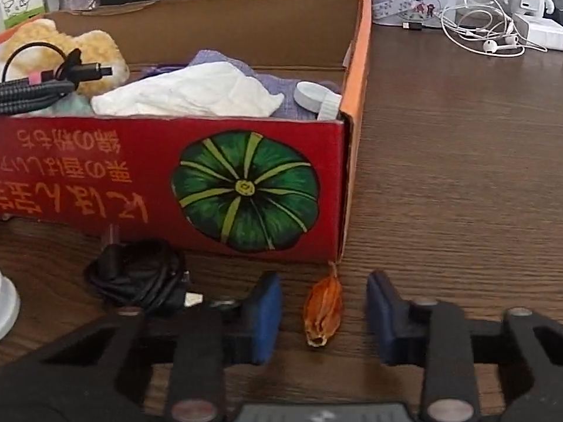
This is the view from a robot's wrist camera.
Along the viewing direction, how far away is the wooden table @ (527, 168)? Roughly is fine. Say it as you would aloud. twenty-five centimetres
Camera-to-small dried orange bud @ (323, 307) range? Roughly is fine. Say it as you would aloud. sixteen centimetres
Is the breadth of the small dried orange bud @ (323, 307) smaller than 3 centimetres? yes
Estimate the true distance between the wooden table @ (527, 168) and the small dried orange bud @ (323, 307). Roughly is fine. Say it as you would aloud. seventeen centimetres
